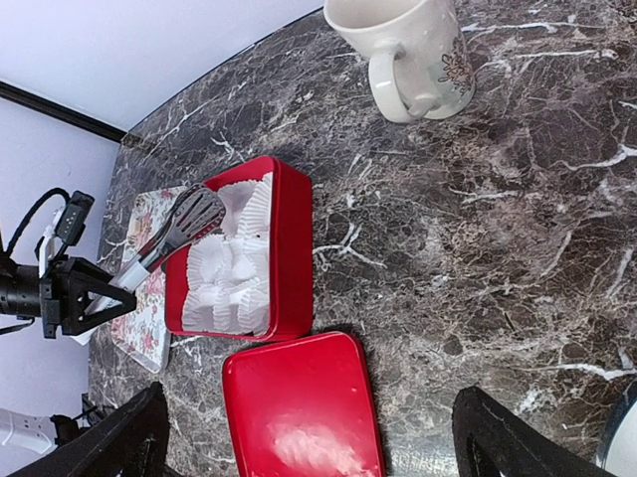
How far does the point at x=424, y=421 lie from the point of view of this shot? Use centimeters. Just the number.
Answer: 24.3
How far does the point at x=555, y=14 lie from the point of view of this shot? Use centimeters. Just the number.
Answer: 22.9
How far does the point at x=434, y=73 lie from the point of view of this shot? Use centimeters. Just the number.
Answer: 22.6
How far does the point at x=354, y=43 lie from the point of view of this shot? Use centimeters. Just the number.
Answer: 21.4
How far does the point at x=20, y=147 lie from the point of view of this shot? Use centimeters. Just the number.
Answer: 62.6
